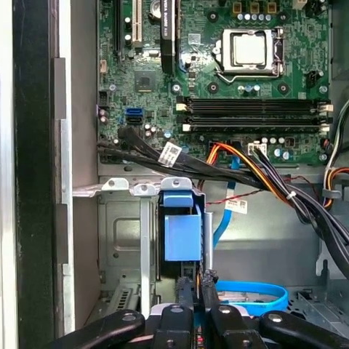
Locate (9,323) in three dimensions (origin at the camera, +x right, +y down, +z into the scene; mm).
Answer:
(-188, 169, 322)

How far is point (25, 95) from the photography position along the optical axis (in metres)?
0.14

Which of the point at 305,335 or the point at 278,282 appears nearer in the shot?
the point at 305,335

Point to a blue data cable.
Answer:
[278,304]

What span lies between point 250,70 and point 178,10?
0.10 meters

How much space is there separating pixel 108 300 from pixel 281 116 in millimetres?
262

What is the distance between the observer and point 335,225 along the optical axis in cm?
23.3

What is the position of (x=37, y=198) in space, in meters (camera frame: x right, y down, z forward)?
(-0.069, 0.012, 0.144)

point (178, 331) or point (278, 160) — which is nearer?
point (178, 331)

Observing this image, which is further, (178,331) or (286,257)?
(286,257)

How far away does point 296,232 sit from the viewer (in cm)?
32.5

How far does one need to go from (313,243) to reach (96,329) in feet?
0.96

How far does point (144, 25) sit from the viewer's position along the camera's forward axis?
29.8 centimetres

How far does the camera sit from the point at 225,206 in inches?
10.26

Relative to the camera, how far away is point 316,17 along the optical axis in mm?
304

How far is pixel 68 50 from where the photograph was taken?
0.15 m

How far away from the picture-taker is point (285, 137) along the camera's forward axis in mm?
297

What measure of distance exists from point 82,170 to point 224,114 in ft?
0.50
